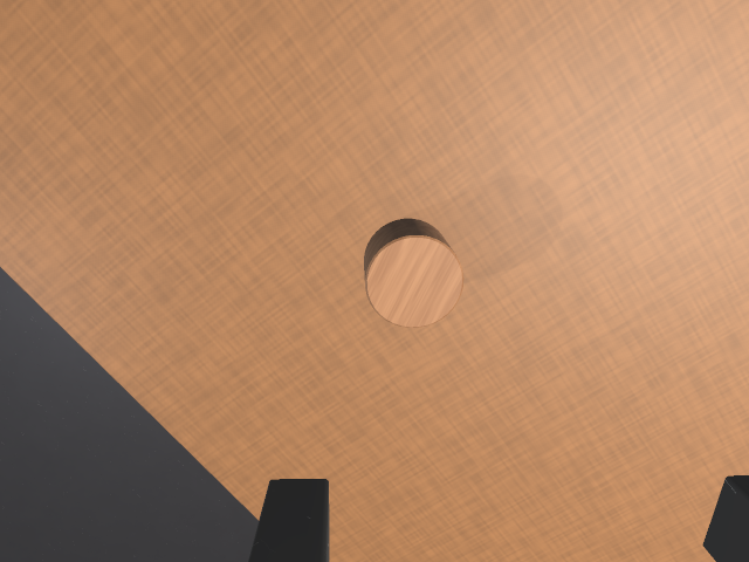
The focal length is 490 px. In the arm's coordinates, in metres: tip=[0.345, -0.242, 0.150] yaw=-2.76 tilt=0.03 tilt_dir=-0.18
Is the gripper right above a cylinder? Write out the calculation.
Cylinder: pixel (411, 274)
Going straight down, the gripper lands at: (411, 245)
Offset right in the picture ≈ 0.001 m
Offset up in the picture ≈ -0.016 m
Picture right, in the arm's axes = (cos(yaw), sin(yaw)) = (cos(-2.76), sin(-2.76)) = (-0.928, -0.372)
Picture up, in the arm's axes = (-sin(yaw), cos(yaw)) = (0.372, -0.928)
Move = offset right × picture right + offset up × picture up = 0.001 × (-0.928, -0.372) + (-0.016) × (0.372, -0.928) = (-0.007, 0.014) m
New position = tip + move = (0.345, -0.242) + (-0.007, 0.014) = (0.338, -0.228) m
Length of the move = √((-0.007)² + 0.014²) = 0.016 m
Lined up (within 0.02 m)? 0.016 < 0.02, so yes
